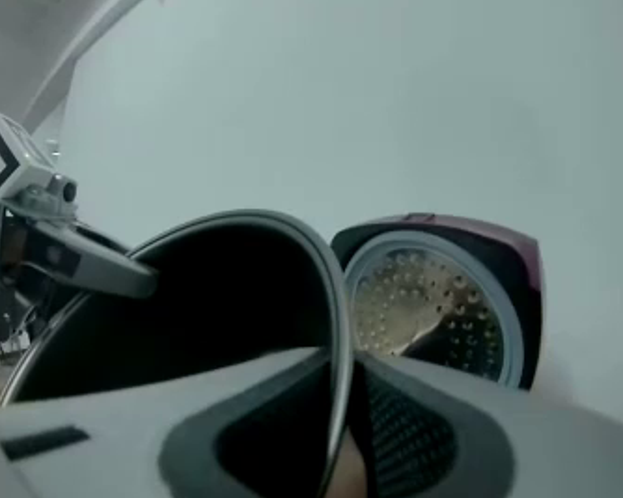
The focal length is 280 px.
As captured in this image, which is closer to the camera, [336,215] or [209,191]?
[336,215]

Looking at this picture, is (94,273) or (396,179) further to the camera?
(396,179)

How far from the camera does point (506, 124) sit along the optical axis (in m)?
0.32

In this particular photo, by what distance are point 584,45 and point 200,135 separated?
772 millimetres

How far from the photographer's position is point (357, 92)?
426 millimetres

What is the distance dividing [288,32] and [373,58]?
21.4 cm

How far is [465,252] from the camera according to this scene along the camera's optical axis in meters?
0.22

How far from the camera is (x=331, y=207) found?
468mm

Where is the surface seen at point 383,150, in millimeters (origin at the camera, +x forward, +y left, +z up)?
(414, -111, 156)

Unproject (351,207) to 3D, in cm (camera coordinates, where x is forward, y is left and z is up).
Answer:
(45.0, -6.4, 6.7)

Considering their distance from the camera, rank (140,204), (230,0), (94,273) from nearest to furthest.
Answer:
(94,273), (230,0), (140,204)

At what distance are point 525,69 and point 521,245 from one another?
1.041 feet

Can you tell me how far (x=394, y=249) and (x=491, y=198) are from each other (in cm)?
18.5

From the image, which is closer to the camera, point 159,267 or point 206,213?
point 159,267

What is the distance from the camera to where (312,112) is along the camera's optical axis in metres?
0.47

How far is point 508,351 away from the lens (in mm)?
204

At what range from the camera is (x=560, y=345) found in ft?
1.00

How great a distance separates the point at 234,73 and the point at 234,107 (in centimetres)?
8.6

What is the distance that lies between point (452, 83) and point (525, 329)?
36.2 cm

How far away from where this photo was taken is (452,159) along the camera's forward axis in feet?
1.19

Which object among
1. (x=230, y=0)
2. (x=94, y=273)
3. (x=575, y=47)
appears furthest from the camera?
(x=230, y=0)

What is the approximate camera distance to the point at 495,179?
0.34 metres

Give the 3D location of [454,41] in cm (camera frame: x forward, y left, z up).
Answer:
(33.5, -21.8, 32.6)
